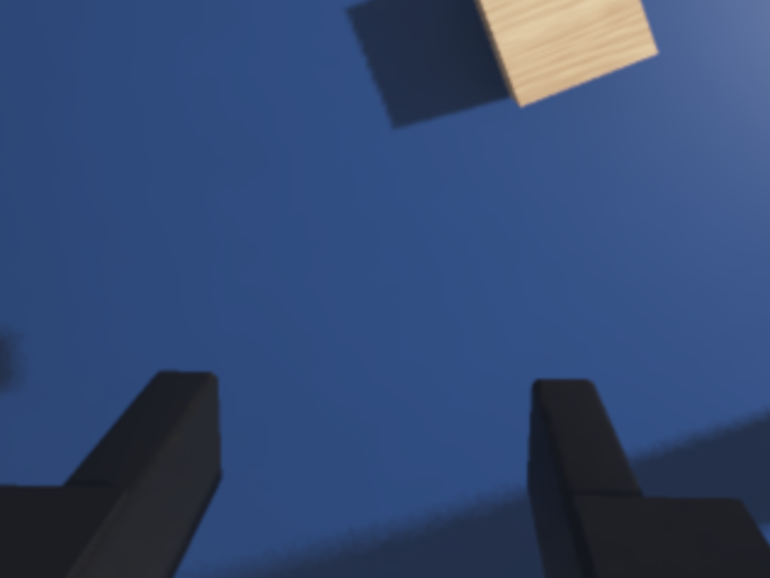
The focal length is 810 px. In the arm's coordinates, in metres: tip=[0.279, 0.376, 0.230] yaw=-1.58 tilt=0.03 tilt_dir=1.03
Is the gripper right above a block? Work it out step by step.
Block: at (562, 10)
Spot straight below the gripper: (423, 206)
Gap right in the picture ≈ 0.048 m
Gap up in the picture ≈ 0.081 m
Picture right, in the arm's axes = (cos(yaw), sin(yaw)) = (cos(-1.58), sin(-1.58)) = (-0.009, -1.000)
Picture up, in the arm's axes = (-sin(yaw), cos(yaw)) = (1.000, -0.009)
Move = gap right × picture right + gap up × picture up = 0.048 × (-0.009, -1.000) + 0.081 × (1.000, -0.009) = (0.081, -0.049) m
Goal = tip + move = (0.279, 0.376) + (0.081, -0.049) = (0.360, 0.327) m
Length of the move = √(0.081² + (-0.049)²) = 0.095 m
Lined up (within 0.02 m)? 0.095 ≥ 0.02, so no
